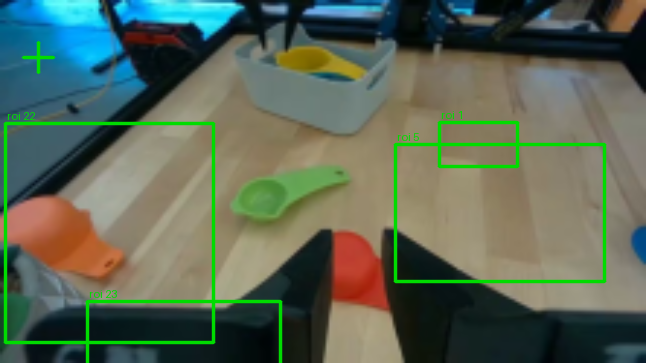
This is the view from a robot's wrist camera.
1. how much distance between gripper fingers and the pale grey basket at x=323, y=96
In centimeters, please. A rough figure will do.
31
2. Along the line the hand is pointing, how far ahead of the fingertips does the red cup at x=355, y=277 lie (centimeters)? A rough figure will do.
13
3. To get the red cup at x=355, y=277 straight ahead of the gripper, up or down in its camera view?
down
